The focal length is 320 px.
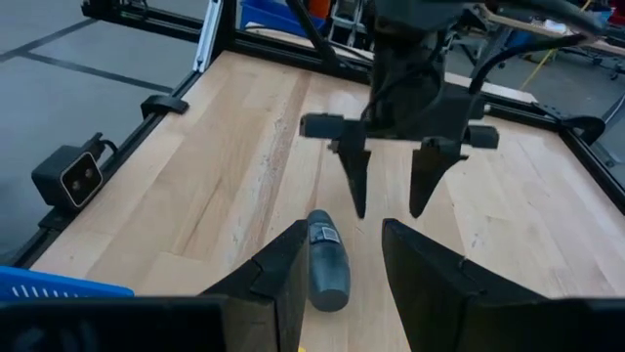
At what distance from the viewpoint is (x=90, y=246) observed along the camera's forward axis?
287mm

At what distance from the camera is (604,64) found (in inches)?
171.91

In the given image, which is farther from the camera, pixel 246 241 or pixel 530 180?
pixel 530 180

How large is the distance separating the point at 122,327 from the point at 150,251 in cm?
29.7

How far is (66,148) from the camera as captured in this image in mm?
299

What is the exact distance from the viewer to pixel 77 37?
2.223 m

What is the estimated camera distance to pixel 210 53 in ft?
1.880

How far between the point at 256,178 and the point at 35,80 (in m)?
2.130

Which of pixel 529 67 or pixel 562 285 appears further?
pixel 529 67

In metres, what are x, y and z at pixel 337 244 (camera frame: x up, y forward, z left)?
(-0.062, 0.298, -0.022)

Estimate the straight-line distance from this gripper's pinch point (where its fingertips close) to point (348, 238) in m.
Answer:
0.252

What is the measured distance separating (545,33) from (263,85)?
205.1 centimetres

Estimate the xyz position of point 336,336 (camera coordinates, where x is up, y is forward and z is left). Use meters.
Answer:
(-0.137, 0.274, -0.019)

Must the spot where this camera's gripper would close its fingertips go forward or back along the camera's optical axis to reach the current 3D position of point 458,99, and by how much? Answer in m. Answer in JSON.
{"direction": "forward", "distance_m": 0.116}

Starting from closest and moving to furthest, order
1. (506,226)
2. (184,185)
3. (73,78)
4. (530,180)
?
1. (184,185)
2. (506,226)
3. (530,180)
4. (73,78)

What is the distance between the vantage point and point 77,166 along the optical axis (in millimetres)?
294

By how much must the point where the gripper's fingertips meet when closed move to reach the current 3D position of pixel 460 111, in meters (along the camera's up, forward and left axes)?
(0.067, 0.120, -0.095)

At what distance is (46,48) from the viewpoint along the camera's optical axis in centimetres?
203.7

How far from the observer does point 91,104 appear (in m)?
1.738

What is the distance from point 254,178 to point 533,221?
1.285 feet

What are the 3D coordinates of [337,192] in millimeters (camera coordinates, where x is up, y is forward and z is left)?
(-17, 406, -29)

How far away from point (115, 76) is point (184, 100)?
6.187ft

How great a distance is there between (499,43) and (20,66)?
10.194ft

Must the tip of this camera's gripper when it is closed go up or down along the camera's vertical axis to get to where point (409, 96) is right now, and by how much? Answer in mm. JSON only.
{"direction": "up", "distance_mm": 86}

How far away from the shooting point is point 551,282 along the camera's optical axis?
0.368m

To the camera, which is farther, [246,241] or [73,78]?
[73,78]

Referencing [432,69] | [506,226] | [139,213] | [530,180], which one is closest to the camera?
[432,69]
